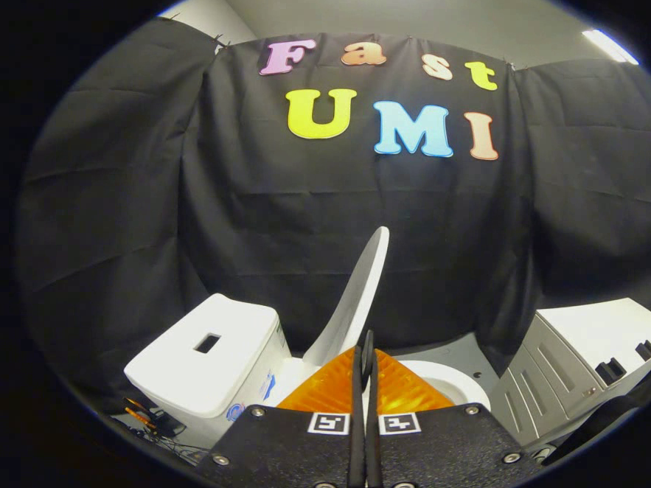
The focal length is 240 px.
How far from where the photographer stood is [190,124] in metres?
0.93

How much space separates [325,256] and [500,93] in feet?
4.81

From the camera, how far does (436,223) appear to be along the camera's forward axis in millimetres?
1030

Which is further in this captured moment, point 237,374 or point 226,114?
point 226,114

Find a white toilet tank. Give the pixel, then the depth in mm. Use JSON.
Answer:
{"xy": [208, 360], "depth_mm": 314}

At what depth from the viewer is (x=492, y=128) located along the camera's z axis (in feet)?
2.98

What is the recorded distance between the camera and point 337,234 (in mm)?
1065

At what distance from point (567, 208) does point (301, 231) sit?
1.22m

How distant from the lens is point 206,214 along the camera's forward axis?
1.02m

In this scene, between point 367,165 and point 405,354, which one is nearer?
point 367,165

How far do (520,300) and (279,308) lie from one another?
1.30 metres

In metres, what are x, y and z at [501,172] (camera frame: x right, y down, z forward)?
(0.889, -0.445, 0.957)

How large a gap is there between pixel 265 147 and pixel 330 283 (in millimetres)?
785

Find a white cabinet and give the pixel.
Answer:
[584,360]

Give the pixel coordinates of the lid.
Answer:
[359, 298]

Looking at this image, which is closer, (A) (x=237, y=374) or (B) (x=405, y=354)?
(A) (x=237, y=374)

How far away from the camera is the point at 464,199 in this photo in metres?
1.00

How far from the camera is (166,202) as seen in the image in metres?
0.89

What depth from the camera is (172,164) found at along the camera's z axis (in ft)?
2.91

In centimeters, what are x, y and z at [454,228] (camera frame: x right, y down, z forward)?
(61.0, -8.7, 103.4)
